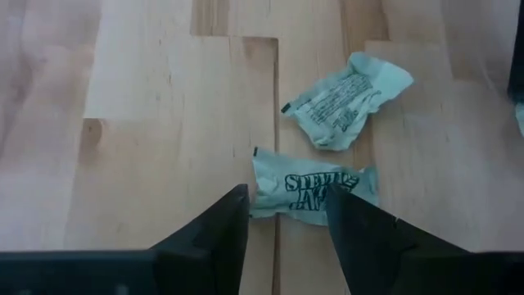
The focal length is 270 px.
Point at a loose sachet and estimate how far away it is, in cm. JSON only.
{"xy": [305, 190], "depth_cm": 10.7}
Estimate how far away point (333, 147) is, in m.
0.113
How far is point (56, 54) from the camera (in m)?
0.123
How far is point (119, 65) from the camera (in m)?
0.124
